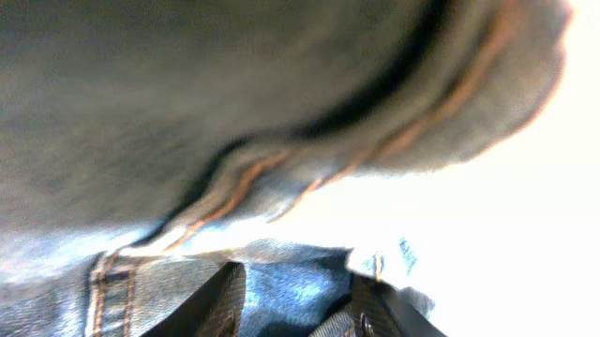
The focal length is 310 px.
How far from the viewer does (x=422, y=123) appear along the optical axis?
13.8 cm

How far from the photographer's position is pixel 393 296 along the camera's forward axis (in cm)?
7.0

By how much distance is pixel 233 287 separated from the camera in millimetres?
82

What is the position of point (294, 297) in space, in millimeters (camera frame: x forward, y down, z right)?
(147, 62, -3)

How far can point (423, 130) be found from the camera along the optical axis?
13.9 centimetres

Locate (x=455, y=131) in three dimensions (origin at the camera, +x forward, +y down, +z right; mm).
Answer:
(142, -18, 72)

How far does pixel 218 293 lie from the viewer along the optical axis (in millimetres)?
71

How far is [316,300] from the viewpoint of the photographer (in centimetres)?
14.9

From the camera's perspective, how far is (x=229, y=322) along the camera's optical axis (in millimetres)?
80

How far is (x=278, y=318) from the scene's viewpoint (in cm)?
14.6

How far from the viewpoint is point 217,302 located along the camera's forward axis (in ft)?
0.221
